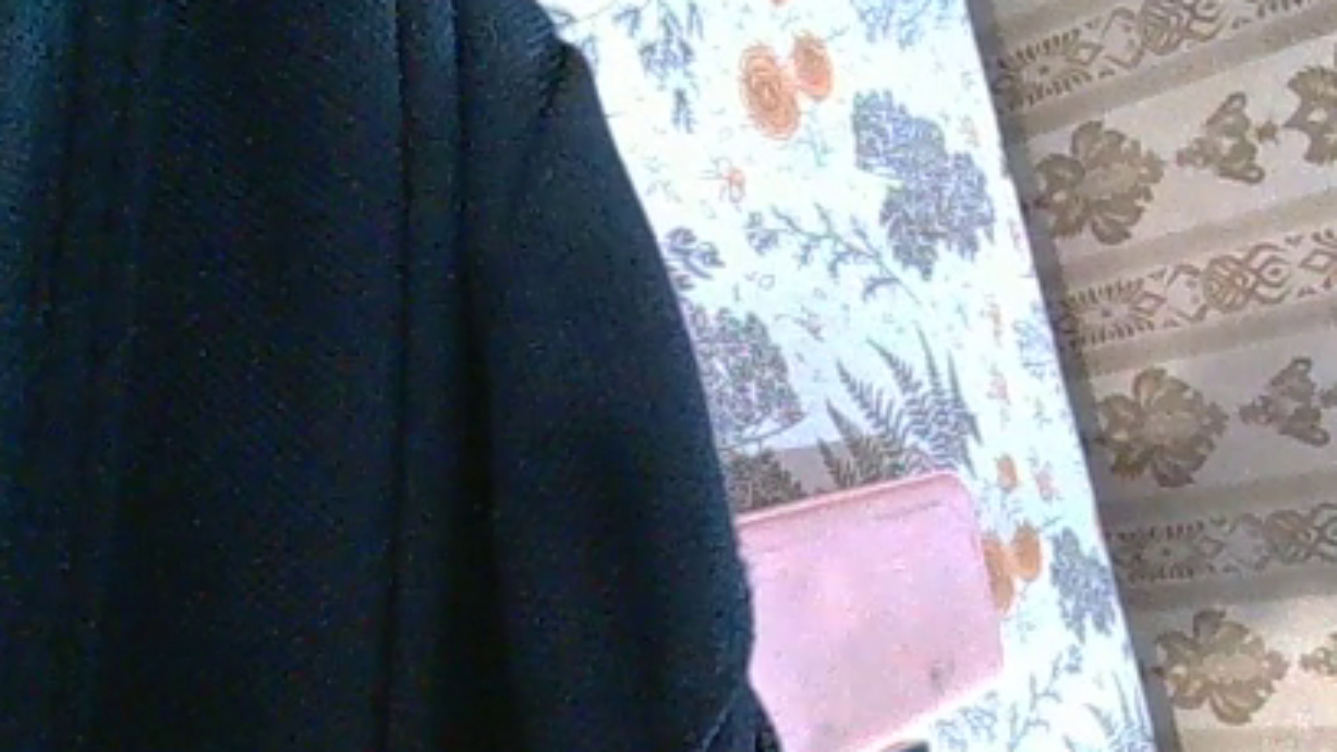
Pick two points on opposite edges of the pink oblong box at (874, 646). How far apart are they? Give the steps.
Physical span: about 8.8 cm
Edge pixels: (841, 496), (896, 741)
Apparent span = sqrt((896 - 841)^2 + (741 - 496)^2) = 251 px
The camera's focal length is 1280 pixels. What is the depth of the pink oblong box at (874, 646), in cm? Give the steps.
Distance from the camera = focal length * physical span / apparent span = 1280 * 8.8 / 251 = 44.9 cm
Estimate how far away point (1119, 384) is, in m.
0.722
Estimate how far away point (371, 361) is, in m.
0.092
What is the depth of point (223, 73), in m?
0.094
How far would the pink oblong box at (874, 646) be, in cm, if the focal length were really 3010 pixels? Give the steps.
Distance from the camera = focal length * physical span / apparent span = 3010 * 8.8 / 251 = 105.5 cm
